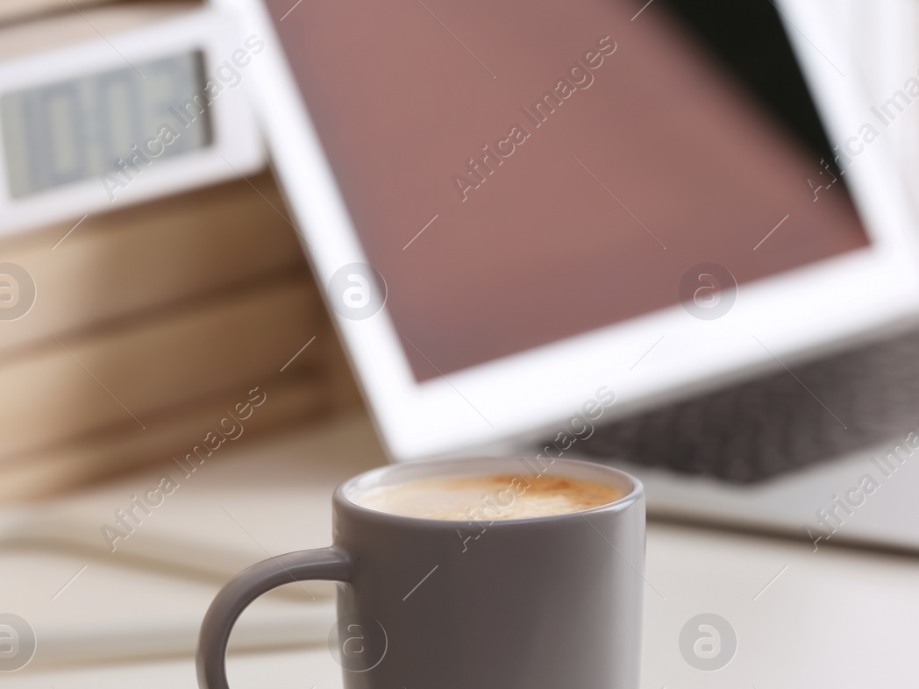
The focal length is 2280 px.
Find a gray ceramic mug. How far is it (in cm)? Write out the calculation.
Pixel: (466, 647)
Endpoints: (196, 672), (638, 634)
Apparent span = √((638 - 196)² + (672 - 634)²) = 444 px
Real span ≈ 11.9 cm
Depth = focal length × real span / apparent span = 2280 × 11.9 / 444 = 61.1 cm
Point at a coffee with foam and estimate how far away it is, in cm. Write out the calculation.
Pixel: (488, 497)
Endpoints: (354, 500), (621, 493)
Apparent span = √((621 - 354)² + (500 - 493)²) = 267 px
Real span ≈ 7.6 cm
Depth = focal length × real span / apparent span = 2280 × 7.6 / 267 = 64.9 cm
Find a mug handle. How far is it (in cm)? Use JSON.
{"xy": [217, 664], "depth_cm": 60.8}
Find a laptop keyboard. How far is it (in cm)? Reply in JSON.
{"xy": [848, 399], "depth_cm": 97.6}
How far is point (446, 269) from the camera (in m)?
0.973
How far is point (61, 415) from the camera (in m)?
0.965
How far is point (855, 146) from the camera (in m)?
1.135
